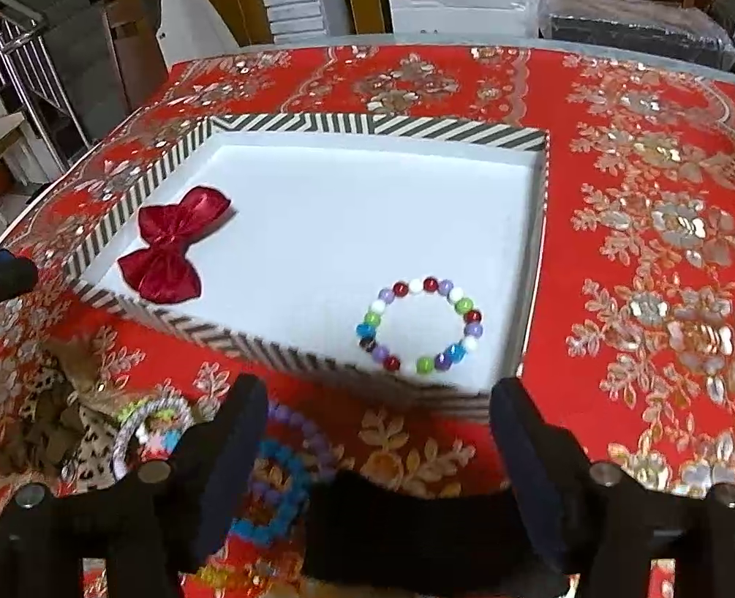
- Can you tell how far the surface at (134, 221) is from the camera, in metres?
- 0.36 m
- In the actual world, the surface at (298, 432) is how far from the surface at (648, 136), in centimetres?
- 40 cm
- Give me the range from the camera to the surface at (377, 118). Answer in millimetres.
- 356 mm
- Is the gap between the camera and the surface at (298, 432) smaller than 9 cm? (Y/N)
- N
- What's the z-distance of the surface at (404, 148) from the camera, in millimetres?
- 366 mm
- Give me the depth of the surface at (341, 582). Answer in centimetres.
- 16 cm
